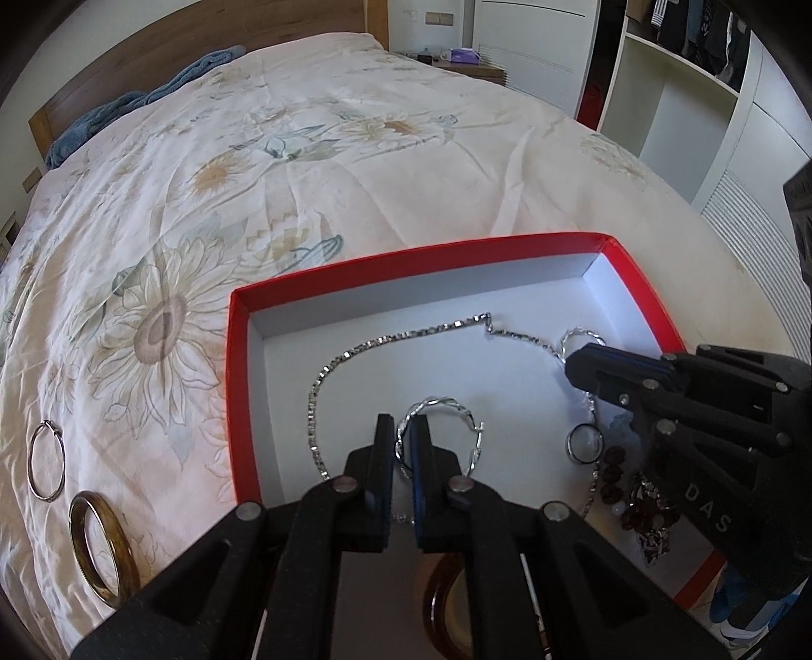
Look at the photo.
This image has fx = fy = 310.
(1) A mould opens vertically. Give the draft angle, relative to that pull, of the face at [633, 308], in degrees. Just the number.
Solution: 9
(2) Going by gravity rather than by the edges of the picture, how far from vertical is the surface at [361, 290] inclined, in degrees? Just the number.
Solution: 1
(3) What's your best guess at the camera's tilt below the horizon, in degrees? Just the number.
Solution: 58
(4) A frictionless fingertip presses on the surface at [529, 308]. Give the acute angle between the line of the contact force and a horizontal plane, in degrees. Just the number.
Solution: 83
